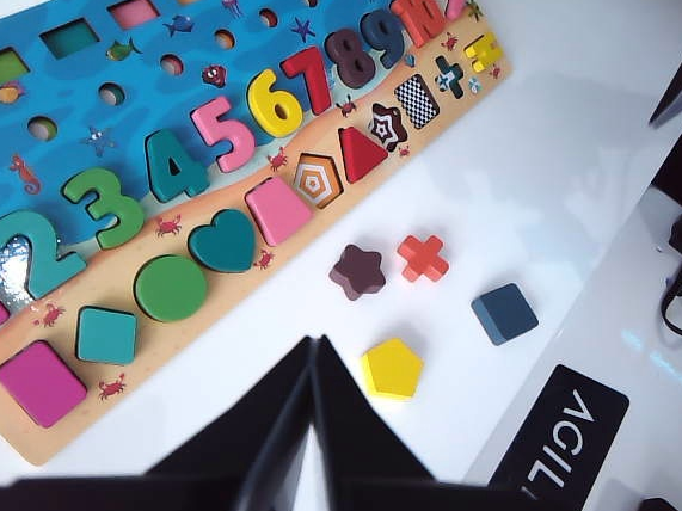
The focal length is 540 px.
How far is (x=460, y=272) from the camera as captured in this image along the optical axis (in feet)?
1.339

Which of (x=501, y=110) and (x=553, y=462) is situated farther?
(x=501, y=110)

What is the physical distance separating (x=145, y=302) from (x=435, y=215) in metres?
0.227

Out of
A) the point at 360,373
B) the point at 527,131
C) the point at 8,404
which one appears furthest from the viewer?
the point at 527,131

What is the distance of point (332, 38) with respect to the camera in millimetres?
402

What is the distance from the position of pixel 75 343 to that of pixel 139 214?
0.078 metres

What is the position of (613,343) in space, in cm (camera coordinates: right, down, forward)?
(23.9, 7.7, 47.6)

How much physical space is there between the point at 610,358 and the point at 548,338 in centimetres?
10.1

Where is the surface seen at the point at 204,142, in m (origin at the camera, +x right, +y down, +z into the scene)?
(-0.085, -0.070, 0.340)

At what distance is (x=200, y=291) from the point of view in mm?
321

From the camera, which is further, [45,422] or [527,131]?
[527,131]

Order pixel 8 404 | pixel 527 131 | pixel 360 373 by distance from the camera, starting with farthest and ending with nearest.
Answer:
1. pixel 527 131
2. pixel 360 373
3. pixel 8 404

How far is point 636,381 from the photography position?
0.466 meters

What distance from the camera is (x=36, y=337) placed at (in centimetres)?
28.1

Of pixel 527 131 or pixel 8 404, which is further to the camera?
pixel 527 131

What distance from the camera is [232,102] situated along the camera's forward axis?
1.162 ft

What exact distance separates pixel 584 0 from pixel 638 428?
486 millimetres

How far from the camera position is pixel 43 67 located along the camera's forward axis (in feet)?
0.988

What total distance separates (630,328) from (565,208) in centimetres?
12.6

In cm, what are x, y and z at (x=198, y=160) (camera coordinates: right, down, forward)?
(-8.8, -5.9, 33.7)

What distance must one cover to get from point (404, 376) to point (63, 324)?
19.9cm

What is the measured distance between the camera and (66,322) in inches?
11.36

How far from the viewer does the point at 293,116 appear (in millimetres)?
369
